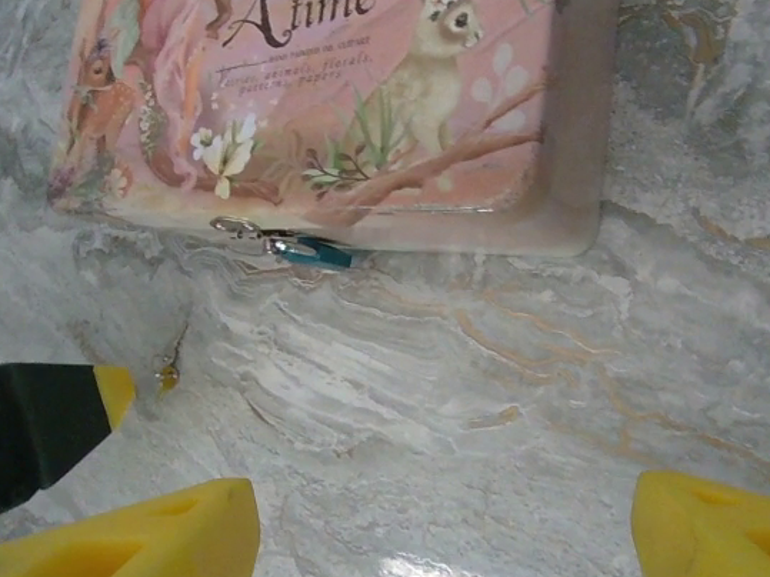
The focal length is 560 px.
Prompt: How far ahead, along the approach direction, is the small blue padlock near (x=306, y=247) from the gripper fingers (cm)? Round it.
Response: 15

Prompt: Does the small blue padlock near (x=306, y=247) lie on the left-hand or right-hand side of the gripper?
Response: left

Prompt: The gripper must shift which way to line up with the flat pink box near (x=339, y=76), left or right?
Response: left

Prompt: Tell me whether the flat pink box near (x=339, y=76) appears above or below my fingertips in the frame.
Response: above

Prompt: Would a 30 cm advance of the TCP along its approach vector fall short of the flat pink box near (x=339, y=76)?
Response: no

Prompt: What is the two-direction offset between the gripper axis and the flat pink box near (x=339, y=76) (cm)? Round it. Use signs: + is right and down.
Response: -3, -6

